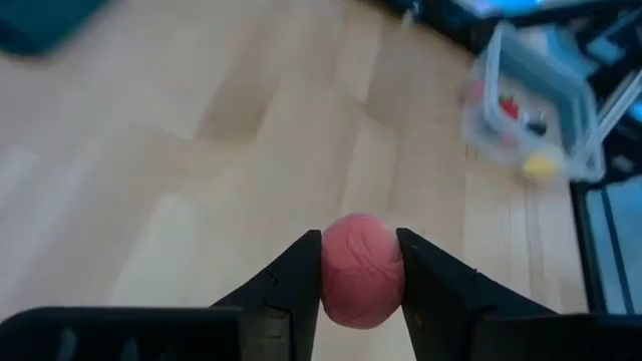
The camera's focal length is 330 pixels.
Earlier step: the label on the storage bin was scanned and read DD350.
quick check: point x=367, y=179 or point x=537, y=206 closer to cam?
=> Point x=367, y=179 is nearer.
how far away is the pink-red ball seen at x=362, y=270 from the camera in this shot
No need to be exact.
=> Roughly 95 millimeters from the viewpoint.
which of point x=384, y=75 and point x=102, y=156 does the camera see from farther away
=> Point x=384, y=75 is further away.
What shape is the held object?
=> Round, like a ball
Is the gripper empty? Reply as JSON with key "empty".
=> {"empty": false}
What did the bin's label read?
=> The bin's label read DD350.
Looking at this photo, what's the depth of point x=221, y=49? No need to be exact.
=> 316 millimeters or so.
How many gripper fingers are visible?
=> Two fingers
